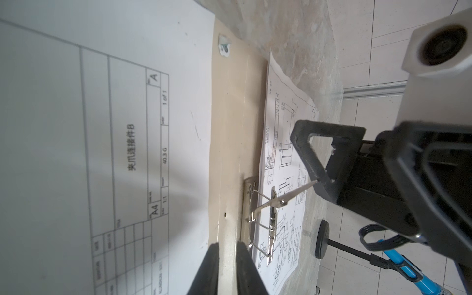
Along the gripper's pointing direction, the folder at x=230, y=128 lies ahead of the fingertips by 6 cm.
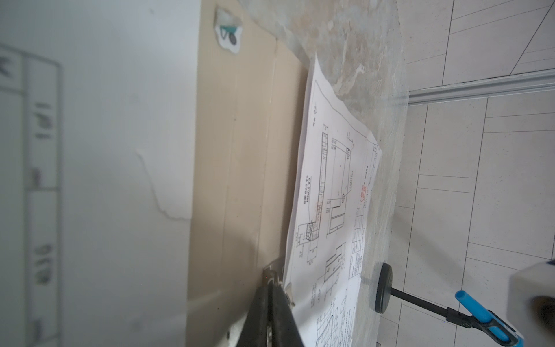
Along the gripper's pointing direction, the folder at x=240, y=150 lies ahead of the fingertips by 2 cm.
